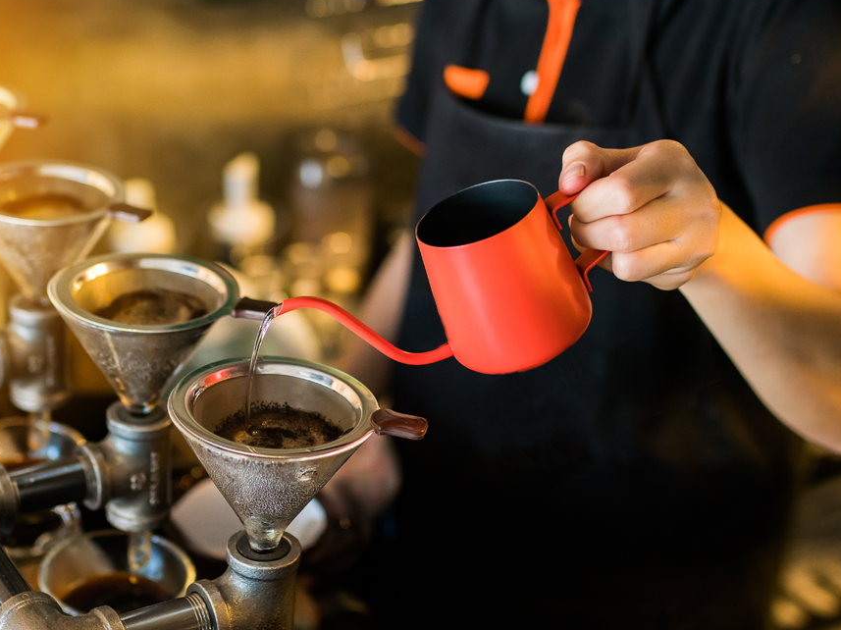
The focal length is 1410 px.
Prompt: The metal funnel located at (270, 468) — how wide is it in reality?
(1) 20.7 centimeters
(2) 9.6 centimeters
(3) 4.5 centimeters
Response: (2)

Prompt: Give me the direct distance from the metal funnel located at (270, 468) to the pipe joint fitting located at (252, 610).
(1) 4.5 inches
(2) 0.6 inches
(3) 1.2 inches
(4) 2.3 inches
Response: (1)

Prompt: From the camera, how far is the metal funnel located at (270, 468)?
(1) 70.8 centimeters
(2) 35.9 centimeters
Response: (1)

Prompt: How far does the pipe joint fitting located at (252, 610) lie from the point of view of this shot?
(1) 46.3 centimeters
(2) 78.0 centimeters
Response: (2)

